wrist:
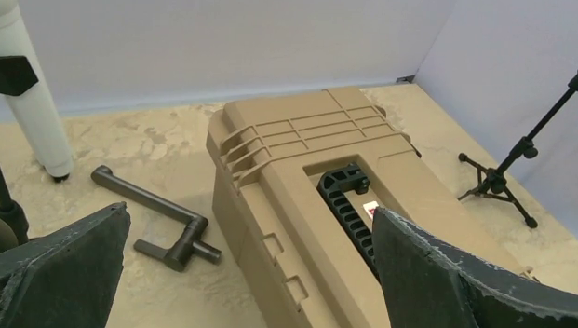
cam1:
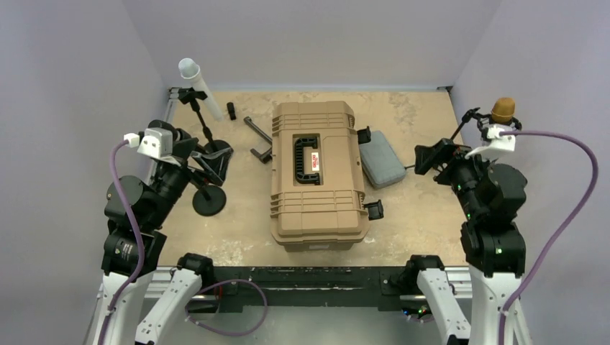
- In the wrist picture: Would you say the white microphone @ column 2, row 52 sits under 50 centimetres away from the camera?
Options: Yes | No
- Yes
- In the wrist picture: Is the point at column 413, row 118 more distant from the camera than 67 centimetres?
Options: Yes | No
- Yes
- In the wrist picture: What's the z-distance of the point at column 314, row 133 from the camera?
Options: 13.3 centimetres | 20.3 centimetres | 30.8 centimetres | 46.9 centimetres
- 46.9 centimetres
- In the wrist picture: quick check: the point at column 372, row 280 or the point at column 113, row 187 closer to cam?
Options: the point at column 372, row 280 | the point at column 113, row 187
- the point at column 372, row 280
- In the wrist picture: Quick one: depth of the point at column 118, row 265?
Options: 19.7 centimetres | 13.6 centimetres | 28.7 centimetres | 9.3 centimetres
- 13.6 centimetres
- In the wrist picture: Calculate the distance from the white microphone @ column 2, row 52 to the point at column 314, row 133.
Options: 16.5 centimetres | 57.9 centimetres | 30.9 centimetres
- 30.9 centimetres
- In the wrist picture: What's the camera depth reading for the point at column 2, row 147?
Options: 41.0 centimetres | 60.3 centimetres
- 60.3 centimetres
